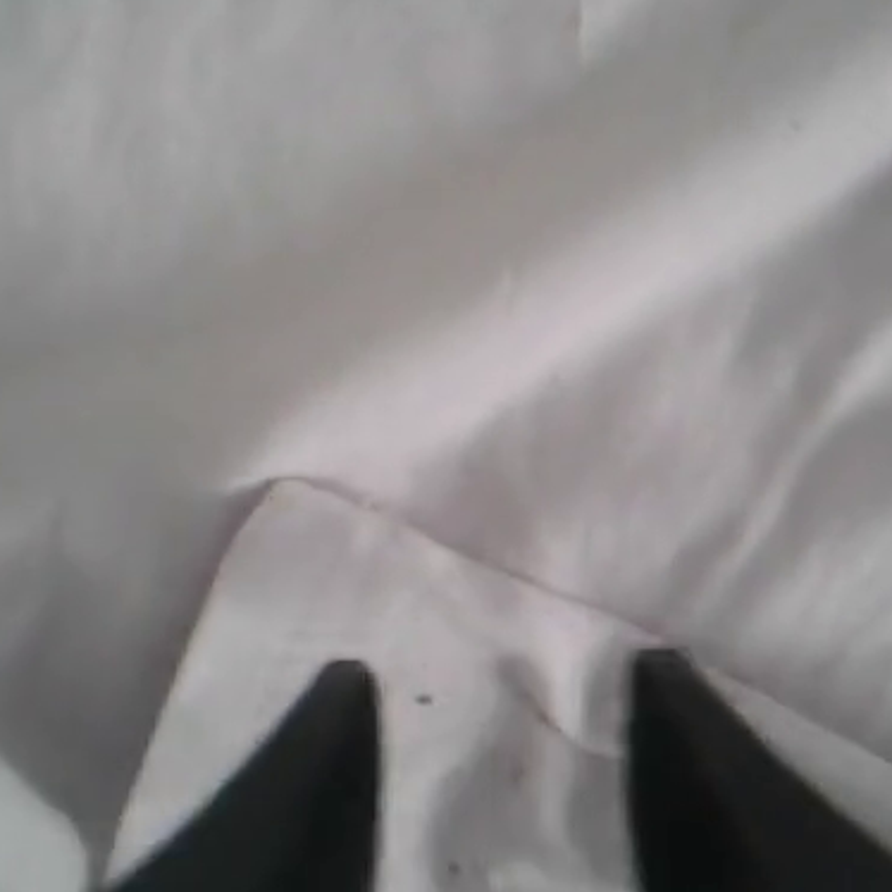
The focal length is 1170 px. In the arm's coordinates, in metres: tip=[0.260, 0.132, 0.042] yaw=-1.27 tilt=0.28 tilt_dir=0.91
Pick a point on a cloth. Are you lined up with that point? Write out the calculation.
Cloth: at (766, 273)
Where the gripper would land: (551, 632)
Error right in the picture ≈ 0.027 m
Error up in the picture ≈ 0.050 m
Picture right, in the arm's axes = (cos(yaw), sin(yaw)) = (cos(-1.27), sin(-1.27)) = (0.296, -0.955)
Picture up, in the arm's axes = (-sin(yaw), cos(yaw)) = (0.955, 0.296)
Move = error right * picture right + error up * picture up = 0.027 * (0.296, -0.955) + 0.050 * (0.955, 0.296) = (0.056, -0.011) m
Target = tip + move = (0.260, 0.132) + (0.056, -0.011) = (0.316, 0.121) m
Distance to move = sqrt(0.056^2 + (-0.011)^2) = 0.057 m
Lined up (within 0.02 m)? 0.057 >= 0.02, so no
